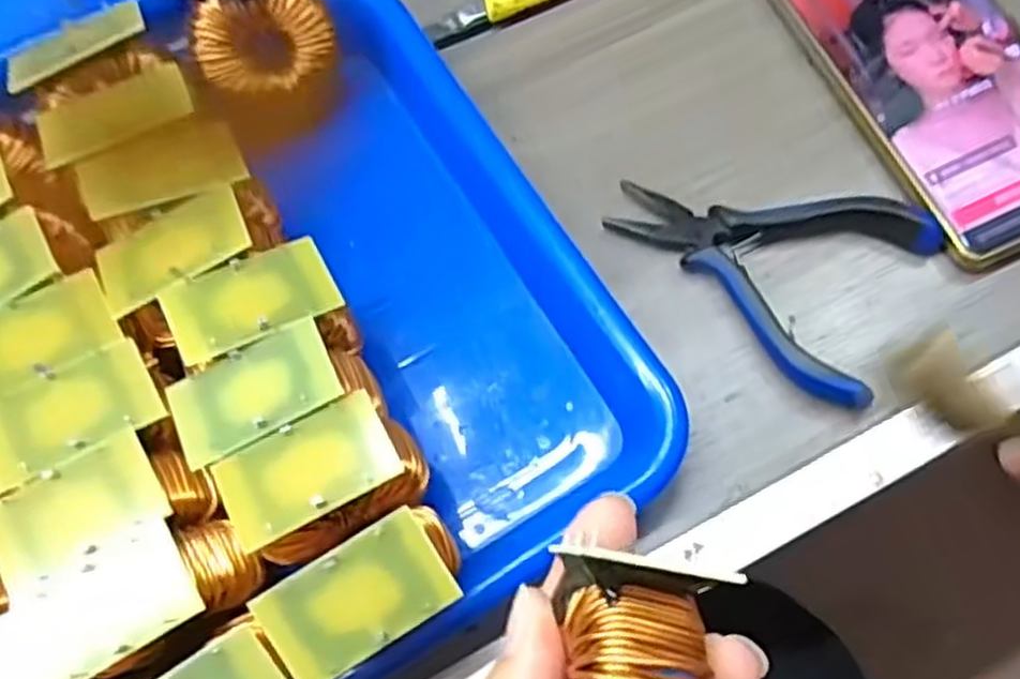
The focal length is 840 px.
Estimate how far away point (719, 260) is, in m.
0.30
